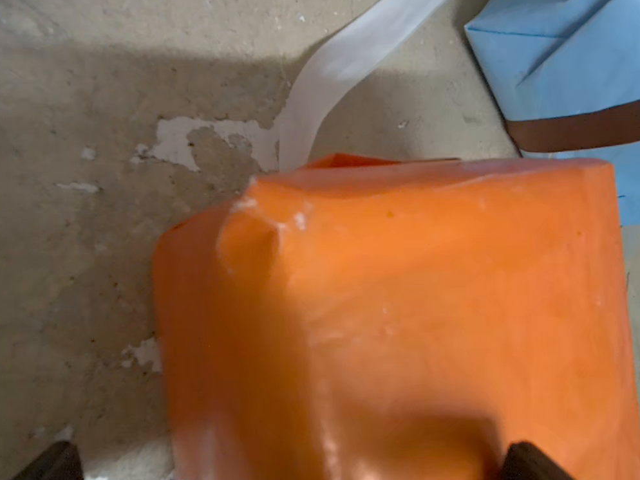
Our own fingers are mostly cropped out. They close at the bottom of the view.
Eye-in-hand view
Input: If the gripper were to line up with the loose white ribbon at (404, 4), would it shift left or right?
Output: right
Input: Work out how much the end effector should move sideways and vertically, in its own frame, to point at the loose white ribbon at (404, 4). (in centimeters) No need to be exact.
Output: right: 5 cm; up: 8 cm
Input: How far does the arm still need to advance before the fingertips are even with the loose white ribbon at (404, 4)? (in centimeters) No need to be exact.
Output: 17 cm
